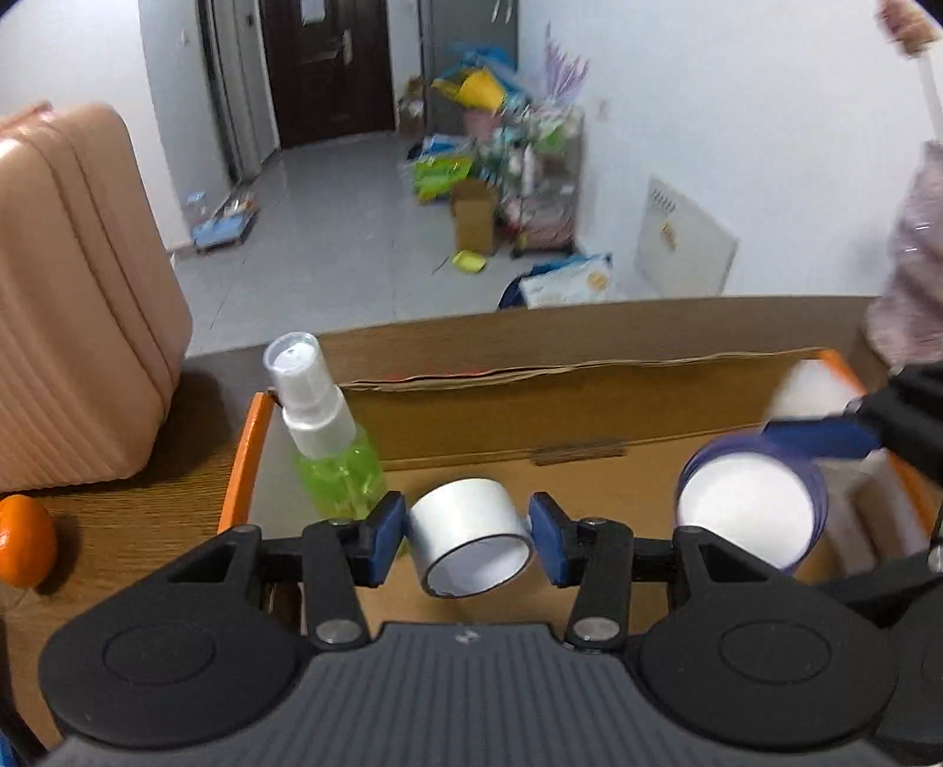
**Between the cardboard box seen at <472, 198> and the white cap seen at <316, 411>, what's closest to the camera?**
The white cap

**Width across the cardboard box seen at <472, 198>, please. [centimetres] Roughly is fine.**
17 cm

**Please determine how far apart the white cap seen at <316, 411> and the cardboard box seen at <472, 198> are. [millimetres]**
1824 mm

